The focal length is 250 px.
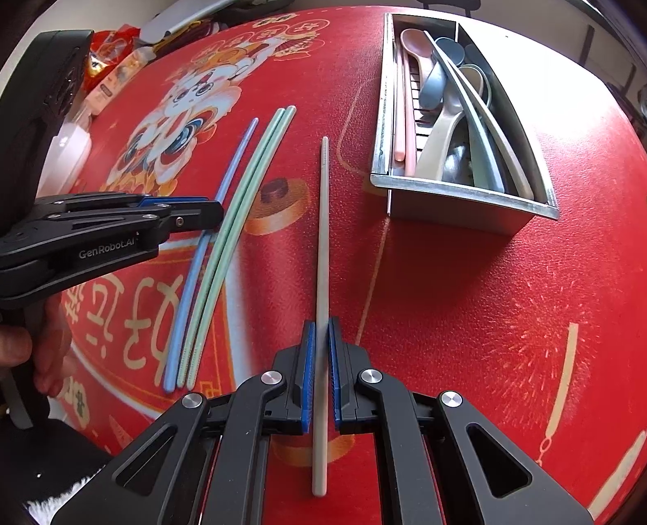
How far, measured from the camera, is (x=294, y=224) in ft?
0.50

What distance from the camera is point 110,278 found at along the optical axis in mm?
180

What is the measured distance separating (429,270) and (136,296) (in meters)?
0.21

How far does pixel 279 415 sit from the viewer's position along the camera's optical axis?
0.207ft

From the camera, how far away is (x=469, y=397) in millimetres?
100

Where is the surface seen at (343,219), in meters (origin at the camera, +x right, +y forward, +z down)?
(0.012, 0.146, -0.025)

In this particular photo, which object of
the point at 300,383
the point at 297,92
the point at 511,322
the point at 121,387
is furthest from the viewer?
the point at 297,92

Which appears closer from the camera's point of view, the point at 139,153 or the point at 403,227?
the point at 403,227

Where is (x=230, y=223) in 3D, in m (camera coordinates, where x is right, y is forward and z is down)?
(-0.062, 0.159, -0.026)

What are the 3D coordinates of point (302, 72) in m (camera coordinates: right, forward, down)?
(-0.021, 0.214, -0.203)

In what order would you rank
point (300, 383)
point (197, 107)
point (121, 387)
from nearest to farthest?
point (300, 383) → point (121, 387) → point (197, 107)

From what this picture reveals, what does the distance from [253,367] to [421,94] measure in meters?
0.21

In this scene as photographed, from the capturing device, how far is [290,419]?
0.06 metres

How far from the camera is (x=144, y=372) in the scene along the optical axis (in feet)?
0.47

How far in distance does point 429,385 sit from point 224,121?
0.27 meters

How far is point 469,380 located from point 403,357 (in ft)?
0.13

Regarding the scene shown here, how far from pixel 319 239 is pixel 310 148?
0.244 ft

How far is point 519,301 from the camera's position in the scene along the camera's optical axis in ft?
0.36

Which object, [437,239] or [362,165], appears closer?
[437,239]

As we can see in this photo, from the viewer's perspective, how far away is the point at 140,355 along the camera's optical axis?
0.481 ft

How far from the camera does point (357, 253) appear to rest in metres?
0.14

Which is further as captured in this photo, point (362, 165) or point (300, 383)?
point (362, 165)

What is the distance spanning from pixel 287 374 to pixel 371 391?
0.097 ft
